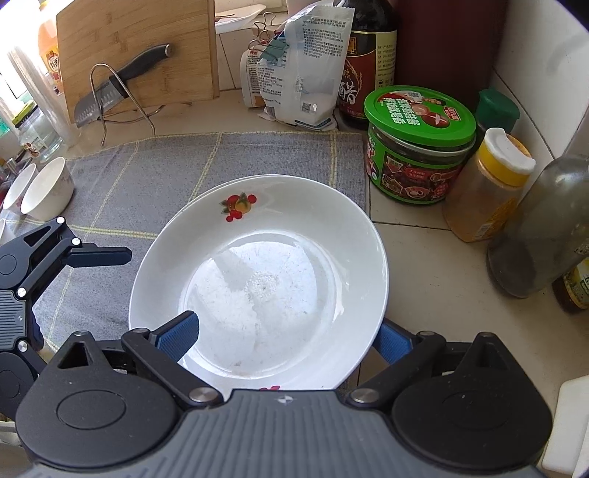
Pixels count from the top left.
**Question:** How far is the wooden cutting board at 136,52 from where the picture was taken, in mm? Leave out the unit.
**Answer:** 262

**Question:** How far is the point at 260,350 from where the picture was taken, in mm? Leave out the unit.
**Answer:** 155

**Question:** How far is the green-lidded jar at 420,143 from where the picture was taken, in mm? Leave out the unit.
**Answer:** 176

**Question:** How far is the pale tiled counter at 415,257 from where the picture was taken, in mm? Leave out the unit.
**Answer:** 217

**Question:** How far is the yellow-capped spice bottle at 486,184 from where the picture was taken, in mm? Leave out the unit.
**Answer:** 166

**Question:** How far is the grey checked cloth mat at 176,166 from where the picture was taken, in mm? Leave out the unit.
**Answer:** 317

